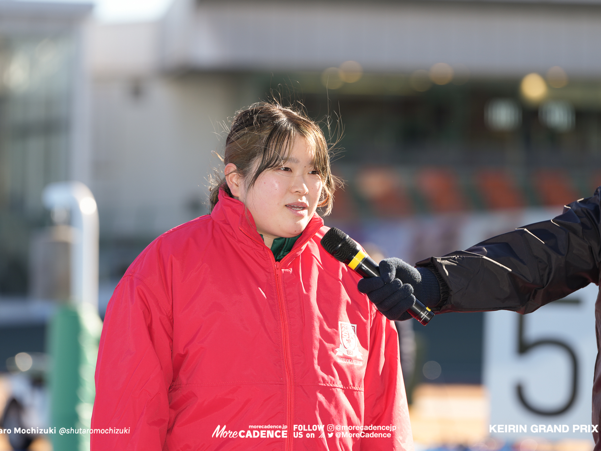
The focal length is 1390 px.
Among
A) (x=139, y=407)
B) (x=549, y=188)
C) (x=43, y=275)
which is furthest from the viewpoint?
(x=549, y=188)

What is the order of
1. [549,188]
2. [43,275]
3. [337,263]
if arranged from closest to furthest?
[337,263], [43,275], [549,188]

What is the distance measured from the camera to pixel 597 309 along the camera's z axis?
12.6 feet

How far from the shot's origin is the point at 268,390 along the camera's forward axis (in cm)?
360

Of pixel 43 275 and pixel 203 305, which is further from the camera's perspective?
pixel 43 275

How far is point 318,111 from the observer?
35718 millimetres

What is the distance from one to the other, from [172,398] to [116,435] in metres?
0.26

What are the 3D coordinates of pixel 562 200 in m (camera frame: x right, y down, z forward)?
(6.30, -0.60, 33.33)

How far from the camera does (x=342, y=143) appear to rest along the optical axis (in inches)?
1400

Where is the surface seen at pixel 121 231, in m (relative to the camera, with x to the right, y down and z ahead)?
(-4.21, 0.13, 32.70)

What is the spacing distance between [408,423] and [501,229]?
1512cm

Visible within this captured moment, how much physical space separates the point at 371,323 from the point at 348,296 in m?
0.12

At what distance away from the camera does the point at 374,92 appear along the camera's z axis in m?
37.0

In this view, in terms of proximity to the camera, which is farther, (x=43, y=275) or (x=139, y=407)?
(x=43, y=275)

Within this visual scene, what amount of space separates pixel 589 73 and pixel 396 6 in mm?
5250

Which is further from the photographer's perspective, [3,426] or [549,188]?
[549,188]

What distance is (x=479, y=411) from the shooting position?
1516cm

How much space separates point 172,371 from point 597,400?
1.14m

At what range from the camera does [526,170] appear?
1447 inches

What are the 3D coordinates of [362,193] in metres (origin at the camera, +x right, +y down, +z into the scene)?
(1.45, -0.74, 32.46)

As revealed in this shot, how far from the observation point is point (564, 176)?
35.5m

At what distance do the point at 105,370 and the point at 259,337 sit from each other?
0.42 metres

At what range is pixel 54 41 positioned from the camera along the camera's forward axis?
33079 mm
